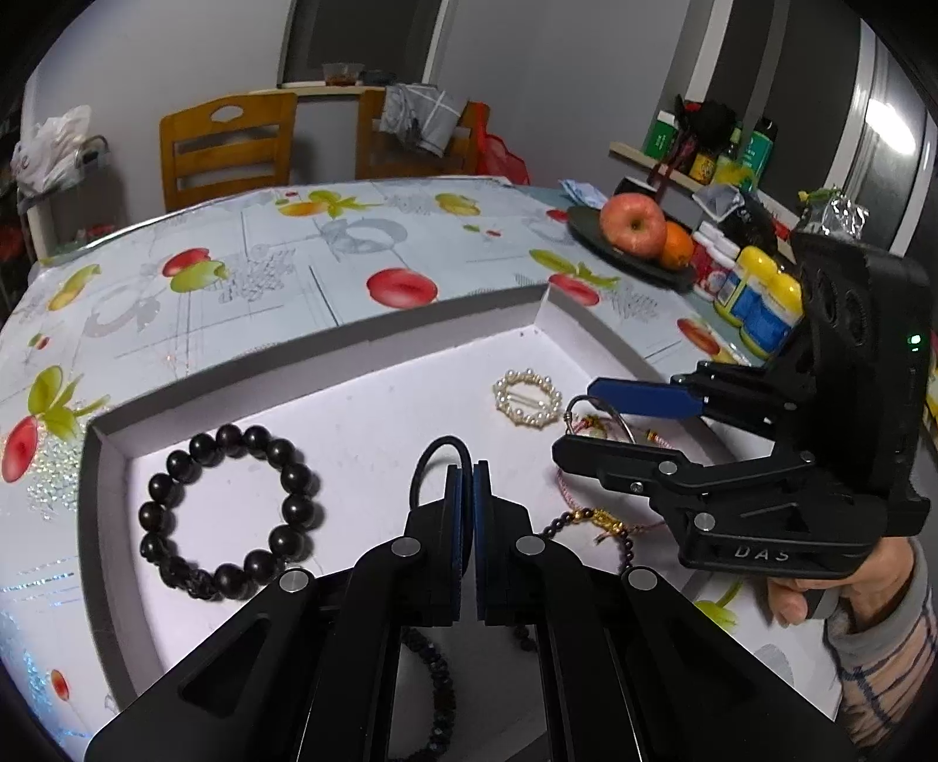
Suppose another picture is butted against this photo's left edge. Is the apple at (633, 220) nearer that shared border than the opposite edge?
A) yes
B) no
B)
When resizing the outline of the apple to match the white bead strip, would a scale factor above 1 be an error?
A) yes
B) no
A)
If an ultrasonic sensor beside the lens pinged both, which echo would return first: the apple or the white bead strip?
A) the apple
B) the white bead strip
B)
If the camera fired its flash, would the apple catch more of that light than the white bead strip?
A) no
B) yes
A)
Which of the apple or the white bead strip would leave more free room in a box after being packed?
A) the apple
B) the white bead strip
B)
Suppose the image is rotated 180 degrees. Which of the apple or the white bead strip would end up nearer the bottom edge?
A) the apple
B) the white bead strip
A)
